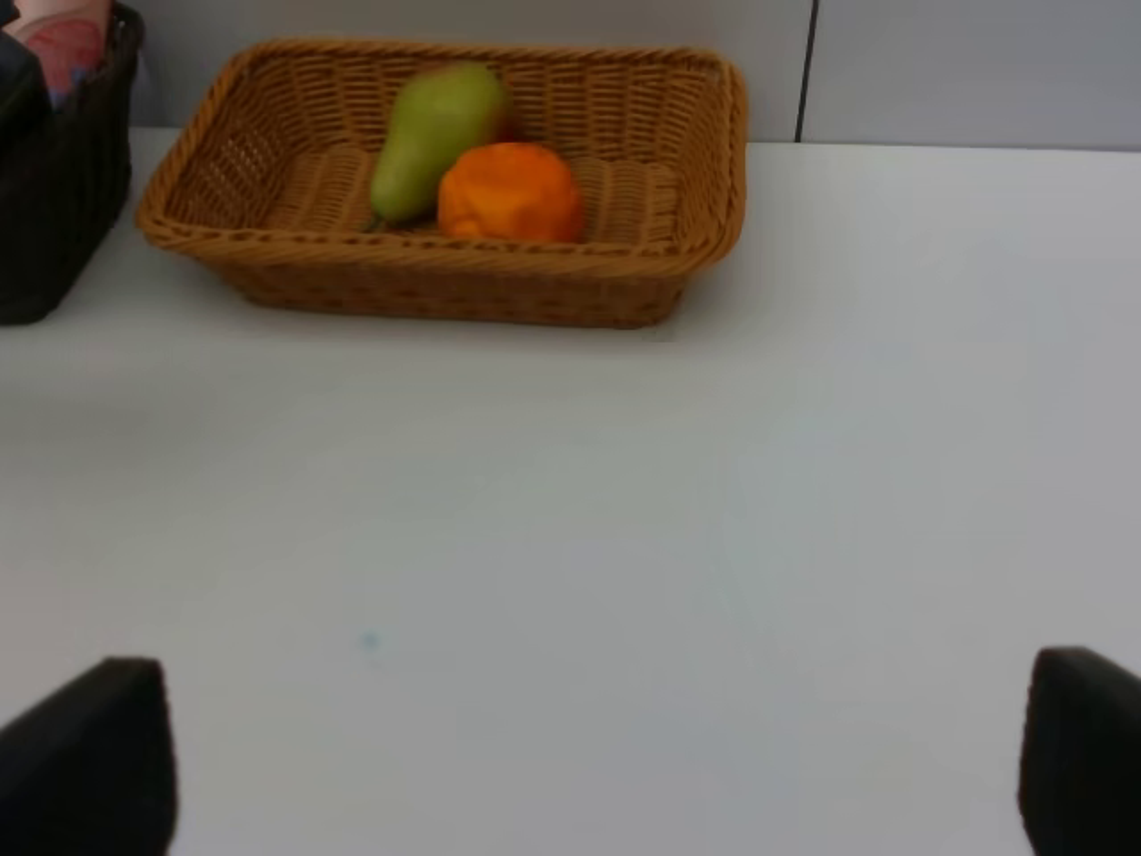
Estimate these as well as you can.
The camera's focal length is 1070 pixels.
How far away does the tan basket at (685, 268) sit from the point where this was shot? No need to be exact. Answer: The camera is 0.49 m from the tan basket at (685, 268).
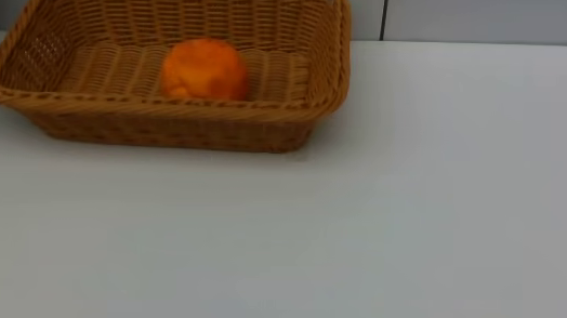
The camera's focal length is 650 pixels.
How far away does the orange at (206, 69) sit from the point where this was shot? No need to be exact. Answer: The camera is 0.53 m from the orange at (206, 69).
